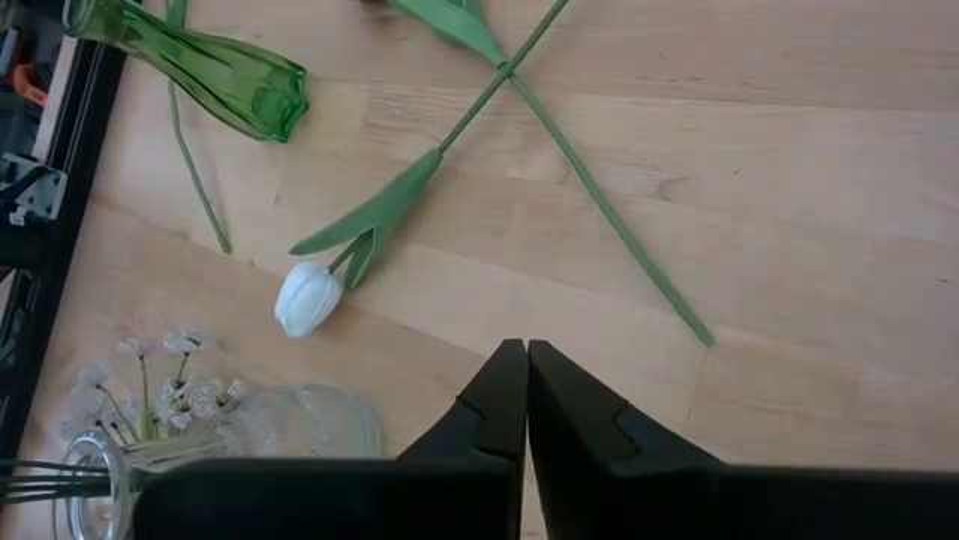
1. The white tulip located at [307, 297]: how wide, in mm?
44 mm or so.
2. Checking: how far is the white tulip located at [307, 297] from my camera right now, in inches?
Approximately 11 in.
